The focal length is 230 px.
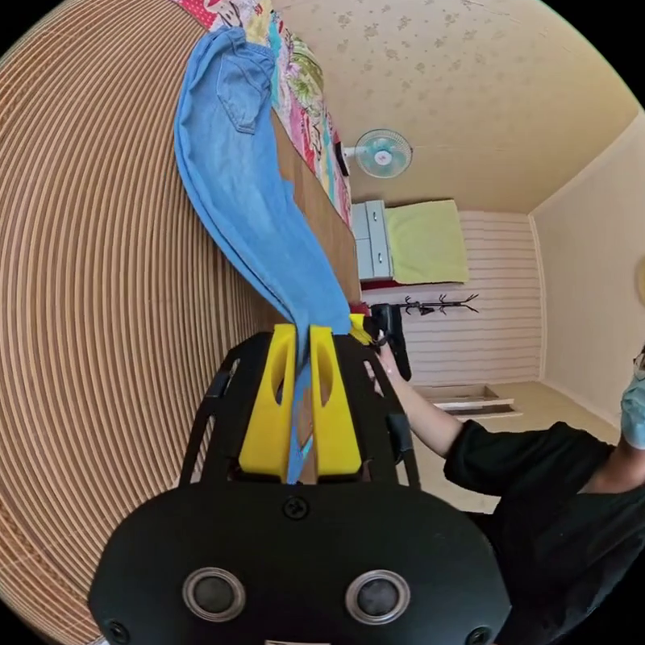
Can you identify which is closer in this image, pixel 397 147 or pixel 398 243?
pixel 397 147

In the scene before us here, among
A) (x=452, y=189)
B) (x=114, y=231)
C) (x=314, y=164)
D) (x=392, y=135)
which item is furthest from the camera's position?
(x=452, y=189)

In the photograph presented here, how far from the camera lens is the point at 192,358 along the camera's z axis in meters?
0.196

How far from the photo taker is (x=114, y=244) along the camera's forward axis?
12.2 centimetres

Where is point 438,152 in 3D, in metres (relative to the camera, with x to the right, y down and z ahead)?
(0.886, -1.269, 1.312)

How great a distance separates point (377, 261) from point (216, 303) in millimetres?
2079

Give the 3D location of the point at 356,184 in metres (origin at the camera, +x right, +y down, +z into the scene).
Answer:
(0.320, -1.227, 1.811)

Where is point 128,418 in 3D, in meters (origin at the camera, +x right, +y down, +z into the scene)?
(-0.149, 0.074, 0.125)

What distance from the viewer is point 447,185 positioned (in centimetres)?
176.7

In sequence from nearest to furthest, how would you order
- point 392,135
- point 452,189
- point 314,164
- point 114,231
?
point 114,231 → point 314,164 → point 392,135 → point 452,189

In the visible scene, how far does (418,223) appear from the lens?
2130mm

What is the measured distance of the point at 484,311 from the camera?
2277mm

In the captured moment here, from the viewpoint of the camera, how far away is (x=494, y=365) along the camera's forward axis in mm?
2283

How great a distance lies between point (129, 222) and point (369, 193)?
2277mm

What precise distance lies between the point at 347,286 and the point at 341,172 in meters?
0.720

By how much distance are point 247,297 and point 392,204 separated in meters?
2.441

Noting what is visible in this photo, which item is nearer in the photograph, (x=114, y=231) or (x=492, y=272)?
(x=114, y=231)

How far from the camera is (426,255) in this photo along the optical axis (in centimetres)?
213.8

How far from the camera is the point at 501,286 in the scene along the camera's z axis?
2220 mm

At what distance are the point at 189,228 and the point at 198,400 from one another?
175 millimetres

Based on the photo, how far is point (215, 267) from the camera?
0.234 metres

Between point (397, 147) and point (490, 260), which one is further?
point (490, 260)

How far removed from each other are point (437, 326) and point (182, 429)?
8.732 ft
